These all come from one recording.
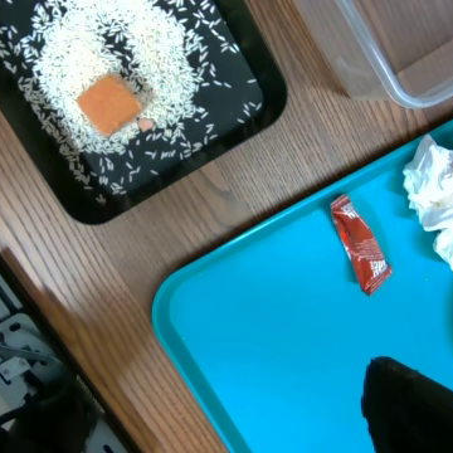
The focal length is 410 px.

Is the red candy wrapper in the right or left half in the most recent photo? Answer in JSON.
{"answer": "right"}

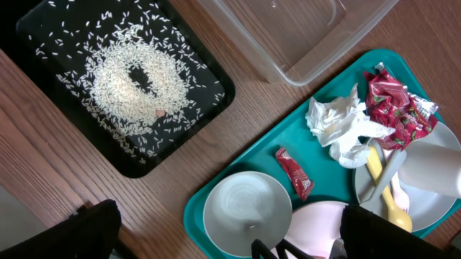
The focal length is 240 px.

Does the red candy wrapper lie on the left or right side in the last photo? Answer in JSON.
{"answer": "right"}

